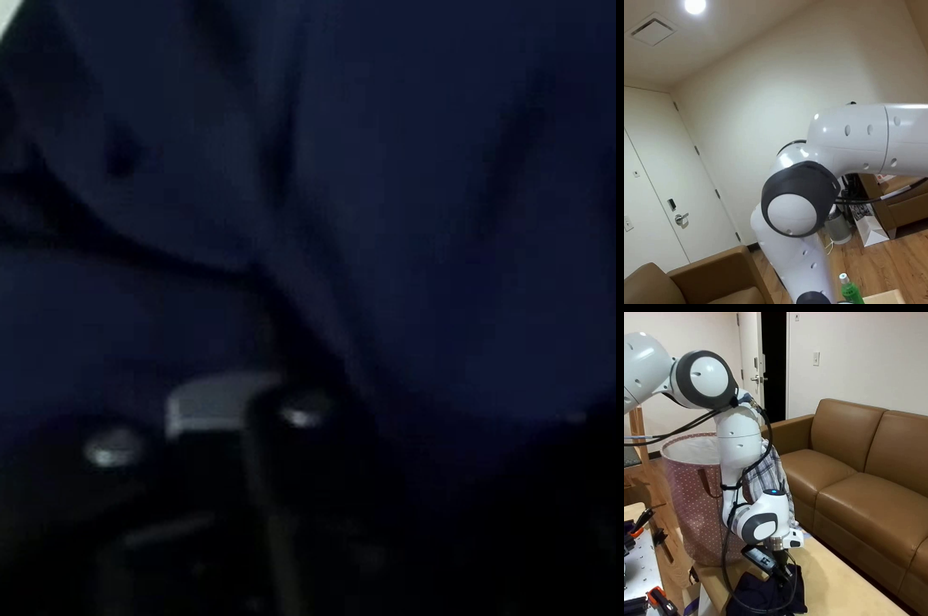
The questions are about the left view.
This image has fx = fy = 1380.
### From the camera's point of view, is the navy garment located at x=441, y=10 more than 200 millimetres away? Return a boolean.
False

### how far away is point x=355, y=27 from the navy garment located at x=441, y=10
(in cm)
Roughly 0.9 centimetres.

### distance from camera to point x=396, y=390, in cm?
Roughly 14.3 centimetres.

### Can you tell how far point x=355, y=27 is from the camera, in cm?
Roughly 15.0 centimetres.

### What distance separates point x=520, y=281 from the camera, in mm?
Roughly 140 millimetres.

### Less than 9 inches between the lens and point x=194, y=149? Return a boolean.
True

